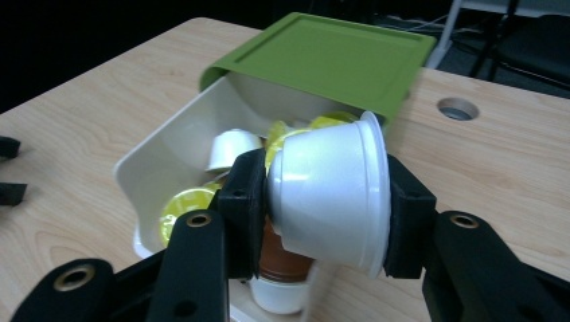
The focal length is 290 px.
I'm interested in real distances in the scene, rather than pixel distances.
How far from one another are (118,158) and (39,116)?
7.04 inches

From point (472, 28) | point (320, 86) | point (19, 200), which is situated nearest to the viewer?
point (320, 86)

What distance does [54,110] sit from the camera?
0.417 meters

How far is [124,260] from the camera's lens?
254 mm

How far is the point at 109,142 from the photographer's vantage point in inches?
14.25

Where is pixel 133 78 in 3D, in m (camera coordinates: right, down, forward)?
(-0.243, -0.133, 0.469)

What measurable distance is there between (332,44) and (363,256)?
21.6cm

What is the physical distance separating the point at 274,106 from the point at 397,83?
0.325 ft

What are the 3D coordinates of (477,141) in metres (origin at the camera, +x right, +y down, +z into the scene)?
(0.220, -0.022, 0.331)

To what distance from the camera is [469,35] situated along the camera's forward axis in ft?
5.797

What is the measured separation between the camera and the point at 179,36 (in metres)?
0.570

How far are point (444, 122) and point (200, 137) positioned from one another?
29.2cm

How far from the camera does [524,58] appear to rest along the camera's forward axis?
77.9 centimetres

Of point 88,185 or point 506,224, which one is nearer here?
point 506,224

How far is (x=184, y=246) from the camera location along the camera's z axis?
0.060 metres

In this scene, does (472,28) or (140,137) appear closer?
(140,137)

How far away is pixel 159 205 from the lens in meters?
0.215
